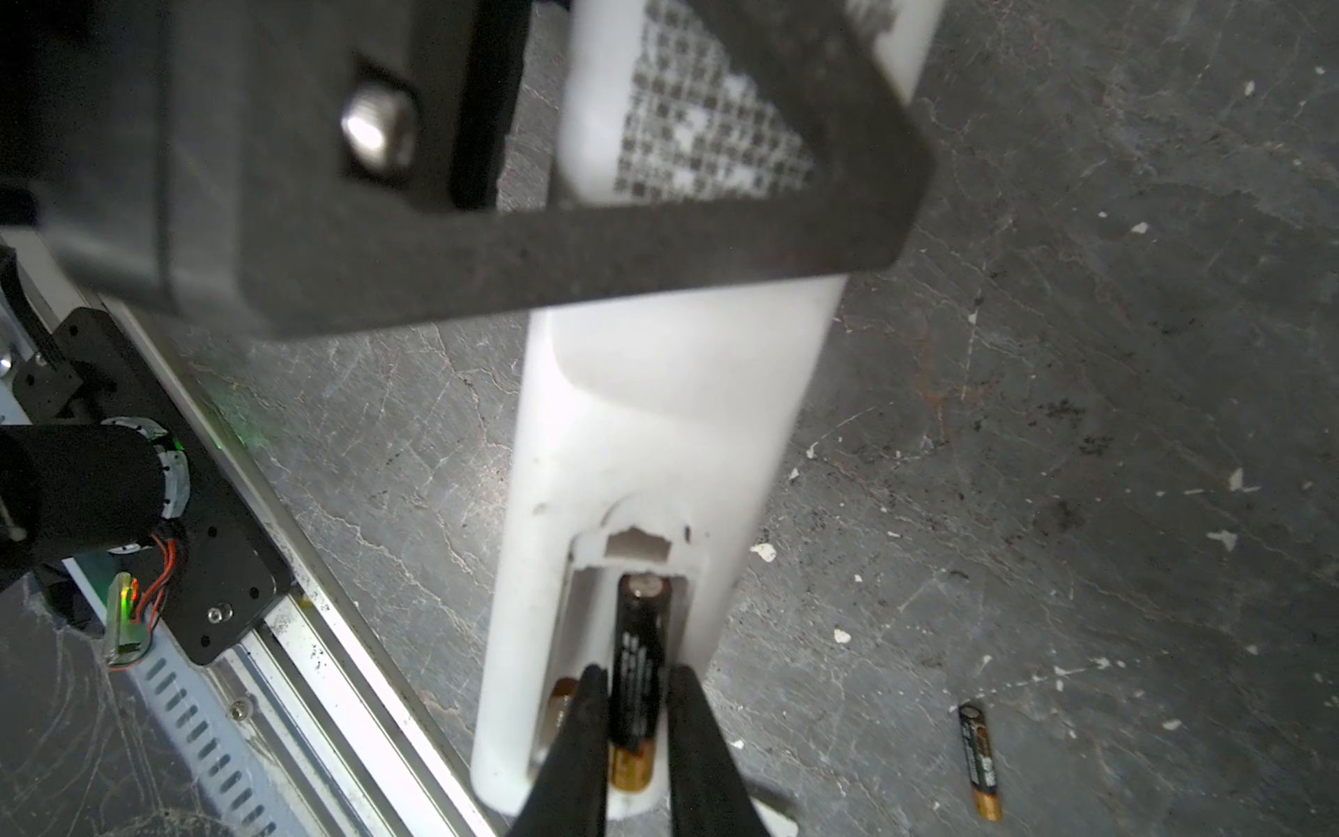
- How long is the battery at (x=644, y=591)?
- Approx. 4.1 centimetres
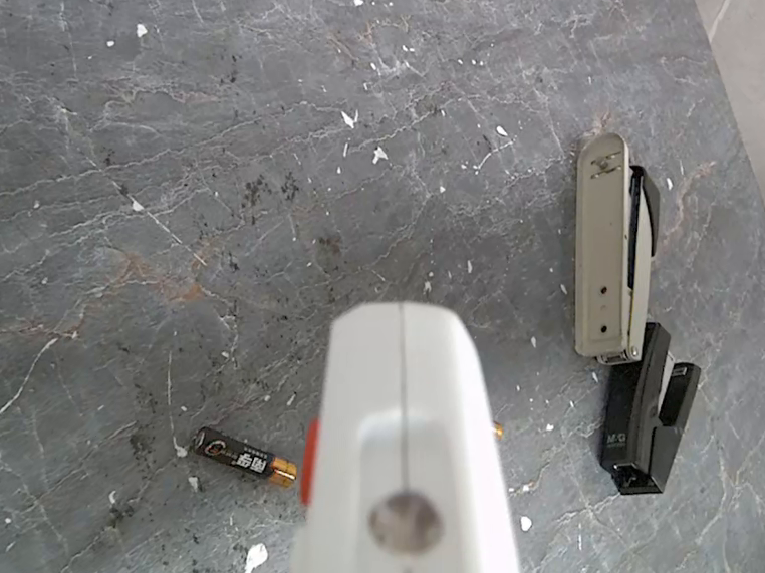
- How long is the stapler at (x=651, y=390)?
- Approx. 10.0 centimetres
